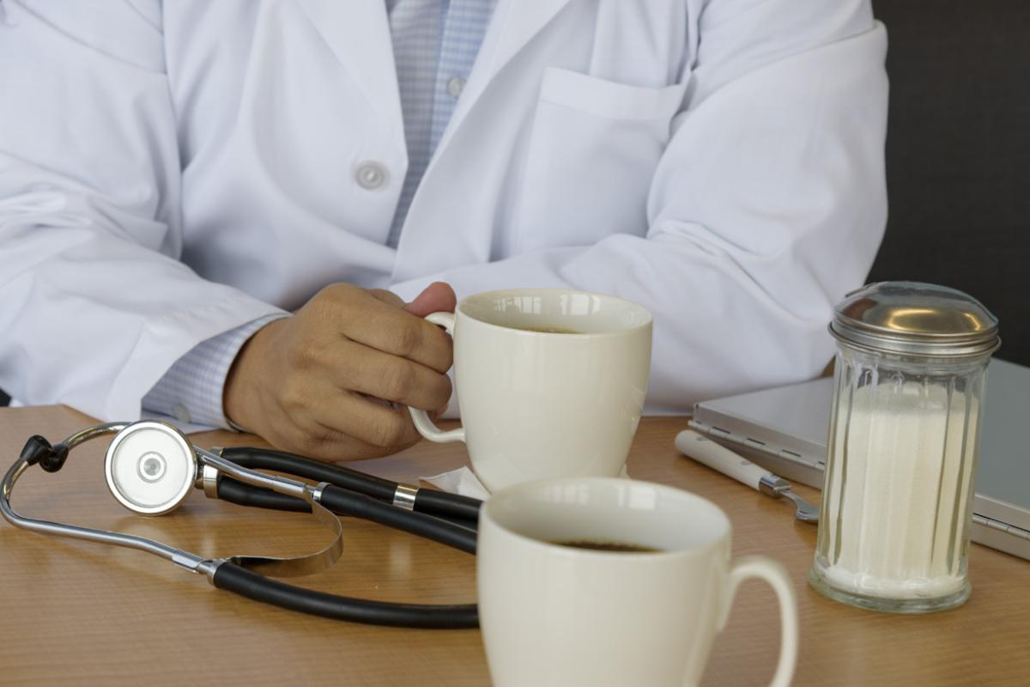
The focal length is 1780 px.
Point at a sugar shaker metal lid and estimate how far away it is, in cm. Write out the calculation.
Position in the image: (915, 320)
Endpoints: (834, 313), (997, 329)
Size in pixels = √((997 - 834)² + (329 - 313)²) = 164 px
Physical size ≈ 7.0 cm
Distance = focal length × physical size / size in pixels = 1780 × 7.0 / 164 = 76.0 cm
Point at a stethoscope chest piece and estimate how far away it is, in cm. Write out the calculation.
Position in the image: (150, 468)
Endpoints: (129, 425), (172, 510)
Size in pixels = √((172 - 129)² + (510 - 425)²) = 95 px
Physical size ≈ 4.5 cm
Distance = focal length × physical size / size in pixels = 1780 × 4.5 / 95 = 84.3 cm
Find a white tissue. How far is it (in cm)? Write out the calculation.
Position in the image: (459, 483)
Endpoints: (419, 477), (489, 492)
Size in pixels = √((489 - 419)² + (492 - 477)²) = 72 px
Physical size ≈ 3.6 cm
Distance = focal length × physical size / size in pixels = 1780 × 3.6 / 72 = 89.0 cm
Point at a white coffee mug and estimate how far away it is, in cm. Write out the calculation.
Position in the image: (545, 383)
Endpoints: (419, 430), (650, 342)
Size in pixels = √((650 - 419)² + (430 - 342)²) = 247 px
Physical size ≈ 11.1 cm
Distance = focal length × physical size / size in pixels = 1780 × 11.1 / 247 = 80.0 cm
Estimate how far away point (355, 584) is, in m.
0.778
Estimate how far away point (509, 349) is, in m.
0.782
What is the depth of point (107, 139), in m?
1.183
